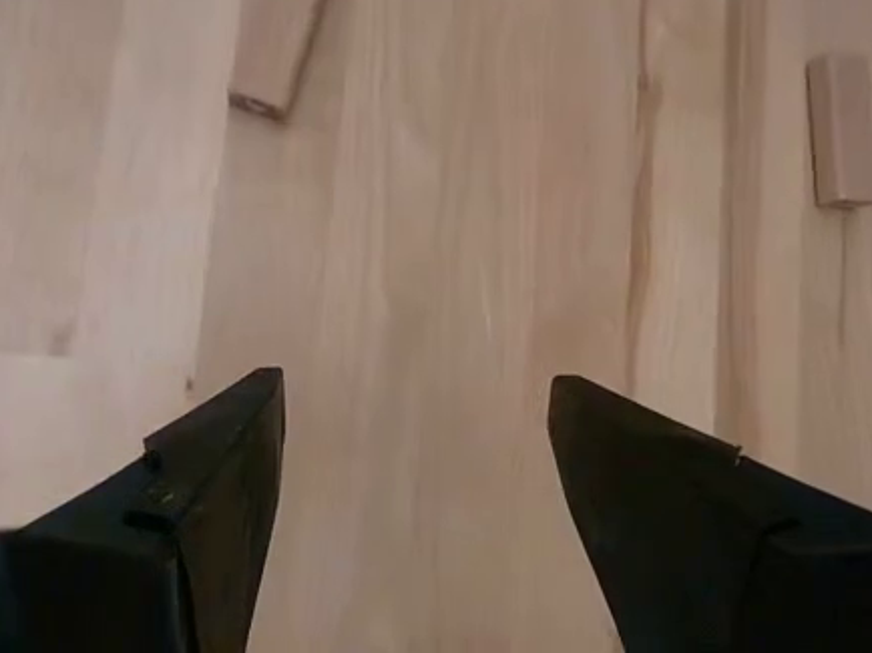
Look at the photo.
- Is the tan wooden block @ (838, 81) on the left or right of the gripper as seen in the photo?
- right
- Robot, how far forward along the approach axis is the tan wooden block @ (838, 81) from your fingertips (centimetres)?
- 26.2 centimetres
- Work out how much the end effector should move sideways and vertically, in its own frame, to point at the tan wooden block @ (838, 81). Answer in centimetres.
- 23.6 centimetres right and 4.7 centimetres up
